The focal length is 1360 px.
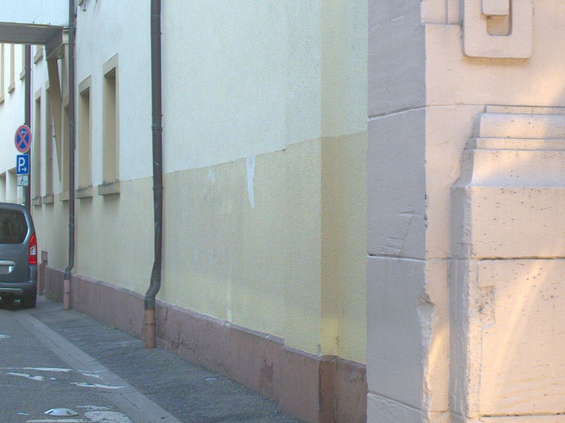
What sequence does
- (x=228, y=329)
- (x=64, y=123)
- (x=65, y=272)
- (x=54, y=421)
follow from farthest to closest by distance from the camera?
(x=64, y=123)
(x=65, y=272)
(x=228, y=329)
(x=54, y=421)

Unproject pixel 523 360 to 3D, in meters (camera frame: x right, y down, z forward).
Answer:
(0.53, 0.33, 2.99)

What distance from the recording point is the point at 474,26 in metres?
3.05

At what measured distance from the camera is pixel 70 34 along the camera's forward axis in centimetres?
2171

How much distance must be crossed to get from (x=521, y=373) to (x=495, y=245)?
289 mm

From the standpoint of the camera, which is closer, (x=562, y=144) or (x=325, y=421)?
(x=562, y=144)

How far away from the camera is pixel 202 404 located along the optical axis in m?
9.83

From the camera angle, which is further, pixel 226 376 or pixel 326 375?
pixel 226 376

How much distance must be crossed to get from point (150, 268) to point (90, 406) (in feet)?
17.9

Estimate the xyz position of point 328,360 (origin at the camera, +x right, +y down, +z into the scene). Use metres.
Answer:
(0.27, 0.88, 8.05)

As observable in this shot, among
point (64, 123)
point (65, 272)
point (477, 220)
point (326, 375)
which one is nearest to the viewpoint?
point (477, 220)

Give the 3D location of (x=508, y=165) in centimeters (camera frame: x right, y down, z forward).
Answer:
(50, -10, 303)

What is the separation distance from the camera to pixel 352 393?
774 centimetres

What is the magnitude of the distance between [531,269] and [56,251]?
24342 millimetres

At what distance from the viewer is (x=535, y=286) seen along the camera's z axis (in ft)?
9.84

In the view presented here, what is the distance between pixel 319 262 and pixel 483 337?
5.19m

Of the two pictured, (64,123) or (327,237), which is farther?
(64,123)

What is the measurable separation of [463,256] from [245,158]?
25.2 ft

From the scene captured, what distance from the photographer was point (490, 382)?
9.74 feet

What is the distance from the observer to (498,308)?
2967 millimetres

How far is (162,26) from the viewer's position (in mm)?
13636

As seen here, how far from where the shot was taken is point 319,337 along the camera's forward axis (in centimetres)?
817

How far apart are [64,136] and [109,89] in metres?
7.47
